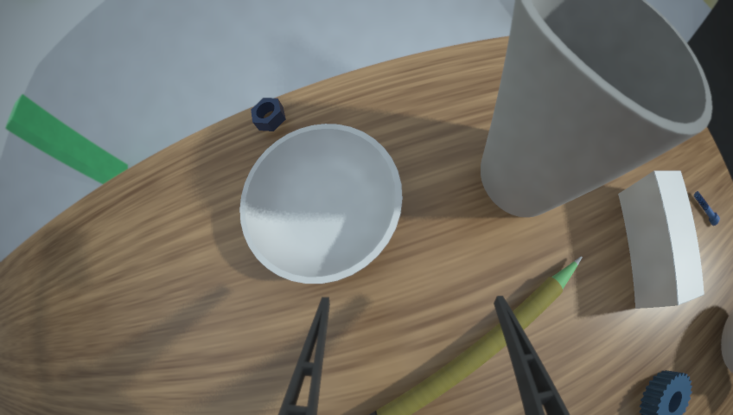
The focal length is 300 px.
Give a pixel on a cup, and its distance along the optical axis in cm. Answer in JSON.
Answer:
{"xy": [579, 113], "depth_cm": 5.9}

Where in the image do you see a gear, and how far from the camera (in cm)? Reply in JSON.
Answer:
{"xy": [657, 386], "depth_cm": 9.6}

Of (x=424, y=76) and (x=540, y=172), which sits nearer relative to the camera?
(x=540, y=172)

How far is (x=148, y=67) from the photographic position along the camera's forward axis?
150.4 cm

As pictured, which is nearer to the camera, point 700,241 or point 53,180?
point 700,241

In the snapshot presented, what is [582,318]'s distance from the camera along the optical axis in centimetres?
12.7

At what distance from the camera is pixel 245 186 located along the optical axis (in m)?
0.15

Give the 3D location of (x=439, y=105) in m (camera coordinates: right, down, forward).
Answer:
(0.044, -0.062, 0.174)

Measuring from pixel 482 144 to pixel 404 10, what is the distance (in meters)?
1.51

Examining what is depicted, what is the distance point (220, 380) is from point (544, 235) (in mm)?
196

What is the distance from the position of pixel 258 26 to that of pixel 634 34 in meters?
1.80

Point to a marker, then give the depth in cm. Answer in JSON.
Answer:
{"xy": [478, 349], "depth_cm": 12.2}

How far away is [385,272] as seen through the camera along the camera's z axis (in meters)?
0.15

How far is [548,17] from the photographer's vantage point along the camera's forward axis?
84 mm

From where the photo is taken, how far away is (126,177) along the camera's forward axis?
0.629ft

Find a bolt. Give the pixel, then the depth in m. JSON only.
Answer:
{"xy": [707, 209], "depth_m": 0.121}

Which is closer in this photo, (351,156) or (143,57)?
(351,156)

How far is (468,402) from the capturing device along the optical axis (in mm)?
123

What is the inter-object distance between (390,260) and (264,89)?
52.23 inches

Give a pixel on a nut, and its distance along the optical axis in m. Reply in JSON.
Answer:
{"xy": [264, 110], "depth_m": 0.184}

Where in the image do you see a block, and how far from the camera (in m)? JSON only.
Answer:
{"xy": [661, 241], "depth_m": 0.104}

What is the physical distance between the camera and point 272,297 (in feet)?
0.49

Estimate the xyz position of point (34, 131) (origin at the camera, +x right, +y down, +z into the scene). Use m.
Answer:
(-1.292, -0.294, 0.642)
